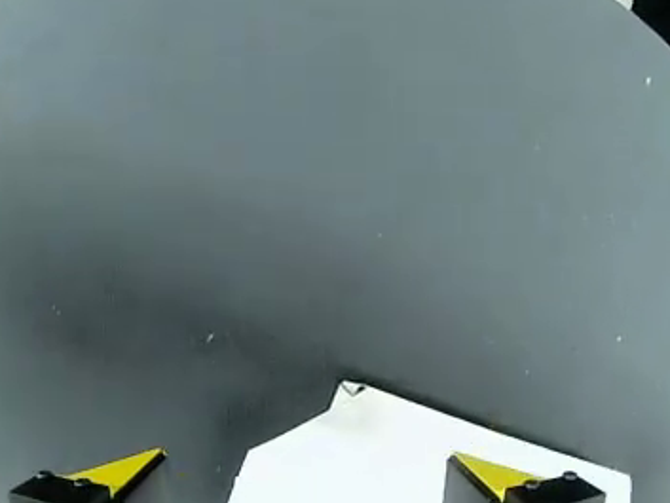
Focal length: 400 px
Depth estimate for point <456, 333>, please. About 21.4 cm
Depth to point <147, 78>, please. About 22.7 cm
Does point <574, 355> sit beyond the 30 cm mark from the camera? No
